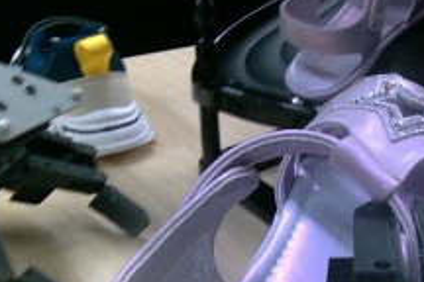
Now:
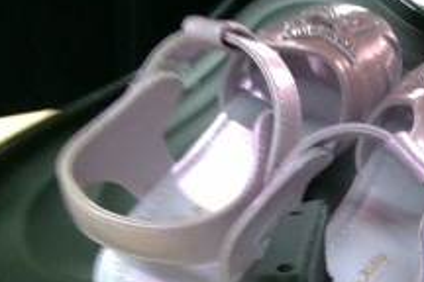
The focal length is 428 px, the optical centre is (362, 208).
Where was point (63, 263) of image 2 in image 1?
[266, 80]
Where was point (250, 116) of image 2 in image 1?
[362, 3]
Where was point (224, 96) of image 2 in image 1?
out of view
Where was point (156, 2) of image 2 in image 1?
out of view
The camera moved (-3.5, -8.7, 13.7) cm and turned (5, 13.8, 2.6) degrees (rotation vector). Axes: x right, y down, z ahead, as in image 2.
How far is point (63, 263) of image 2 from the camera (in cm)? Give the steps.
Match in image 1: (266, 80)
Lens distortion: small
Without the rotation = (266, 80) rotated by (-5, -13.8, -2.6) degrees = (147, 118)
Shift in y = 118 - 263 = -145 px
Pixels from centre = 118 - 208 = -90 px
Depth = (focal length · move down - pixels from centre · move ahead) / shift = (428 · (-8.7) - (-90) · 13.7) / (-145) = (-3723.6 - (-1233)) / (-145) = -2490.6 / (-145) = 17.2 cm
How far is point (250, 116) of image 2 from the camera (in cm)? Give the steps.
Match in image 1: (362, 3)
Lens distortion: small
Without the rotation = (362, 3) rotated by (-5, -13.8, -2.6) degrees = (250, 44)
Shift in y = 44 - 116 = -72 px
Pixels from centre = 44 - 208 = -164 px
Depth = (focal length · move down - pixels from centre · move ahead) / shift = (428 · (-8.7) - (-164) · 13.7) / (-72) = (-3723.6 - (-2246.8)) / (-72) = -1476.8 / (-72) = 20.5 cm
